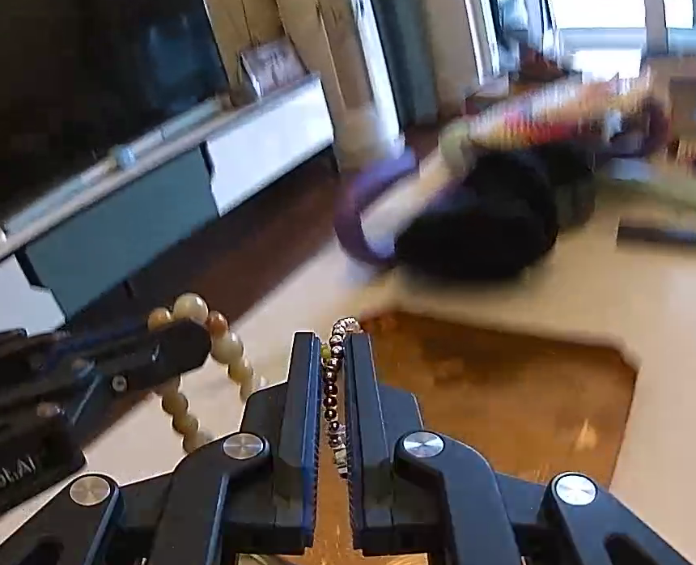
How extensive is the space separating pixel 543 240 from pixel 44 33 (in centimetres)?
129.4

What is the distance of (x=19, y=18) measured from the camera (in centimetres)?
94.7

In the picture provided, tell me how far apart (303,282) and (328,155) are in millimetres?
1343

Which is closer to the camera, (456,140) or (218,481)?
(218,481)

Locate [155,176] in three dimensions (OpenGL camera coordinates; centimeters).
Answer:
(-51.8, 27.5, -124.7)

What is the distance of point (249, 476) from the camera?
0.077 metres

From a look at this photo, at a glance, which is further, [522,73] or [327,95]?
[327,95]

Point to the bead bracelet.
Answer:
(205, 380)

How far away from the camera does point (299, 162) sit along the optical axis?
1.670 meters

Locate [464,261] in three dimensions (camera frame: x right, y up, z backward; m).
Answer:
(0.109, 0.019, -0.455)

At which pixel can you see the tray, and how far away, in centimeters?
[510, 396], 36.4 centimeters

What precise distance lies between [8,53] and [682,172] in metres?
1.437

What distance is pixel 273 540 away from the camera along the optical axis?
69 mm

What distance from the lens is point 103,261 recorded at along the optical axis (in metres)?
1.176

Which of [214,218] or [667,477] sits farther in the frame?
[214,218]

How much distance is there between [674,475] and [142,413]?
443 mm

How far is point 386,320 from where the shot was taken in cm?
46.7

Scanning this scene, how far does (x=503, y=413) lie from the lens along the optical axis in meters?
0.351

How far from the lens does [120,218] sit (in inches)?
46.93

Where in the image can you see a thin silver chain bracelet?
(333, 396)
